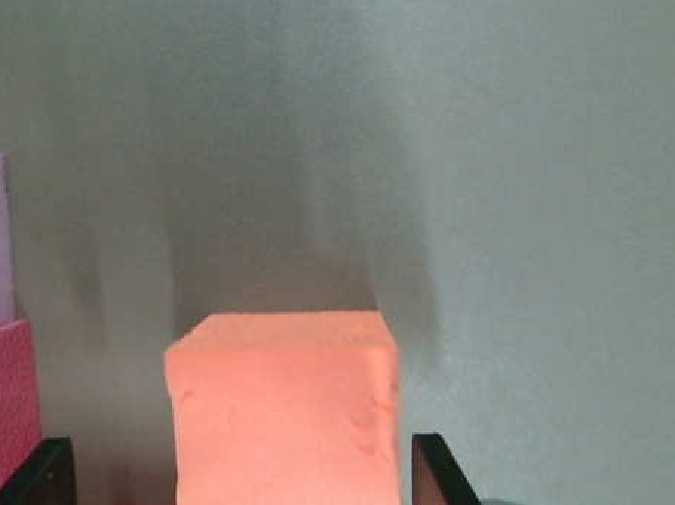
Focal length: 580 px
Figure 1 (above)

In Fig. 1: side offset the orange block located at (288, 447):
right by 0.012m
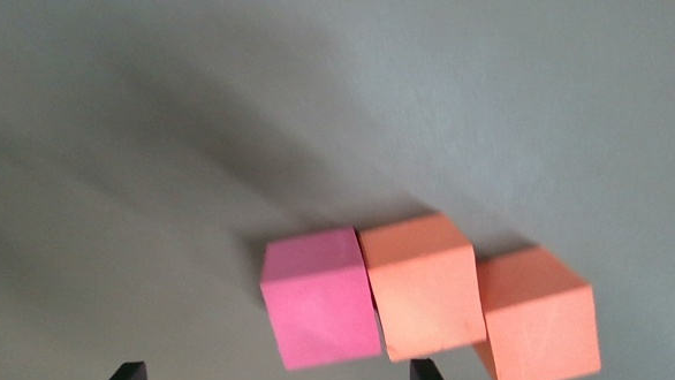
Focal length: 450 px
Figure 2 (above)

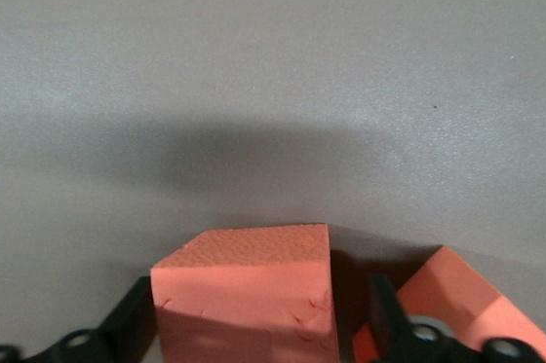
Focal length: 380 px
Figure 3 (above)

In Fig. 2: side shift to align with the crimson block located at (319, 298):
right by 0.018m
